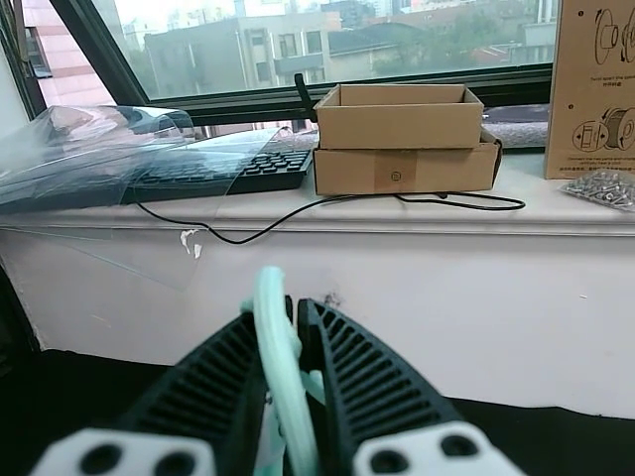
1. Say how far pixel (175, 80) is from pixel (48, 299). Report lengths in inches.
18.4
2. Say how far pixel (521, 223) is from pixel (443, 17). Report lengths in inches.
17.0
3. Say how far pixel (535, 59) is from pixel (243, 26). Report lengths in inches.
19.2
4. What's the distance to pixel (175, 80) from the camera position? Report lengths in inches.
35.2
